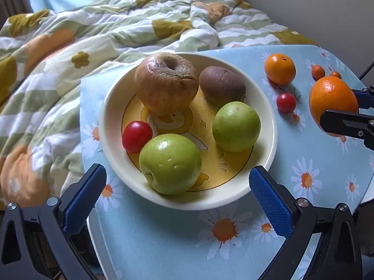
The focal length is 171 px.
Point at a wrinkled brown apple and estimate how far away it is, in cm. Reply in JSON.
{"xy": [166, 82], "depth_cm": 15.7}
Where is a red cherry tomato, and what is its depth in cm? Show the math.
Position in the image: (137, 136)
Edge pixels: (124, 149), (146, 123)
Apparent size = √((146 - 124)² + (149 - 123)²) = 34 px
True size ≈ 3.5 cm
Distance = focal length × true size / apparent size = 171 × 3.5 / 34 = 17.6 cm
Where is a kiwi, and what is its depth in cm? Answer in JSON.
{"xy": [221, 85], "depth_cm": 19.6}
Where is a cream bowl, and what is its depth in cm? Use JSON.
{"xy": [113, 103], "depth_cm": 18.7}
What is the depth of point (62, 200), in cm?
6.3
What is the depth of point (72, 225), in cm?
5.7
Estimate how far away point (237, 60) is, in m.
0.290
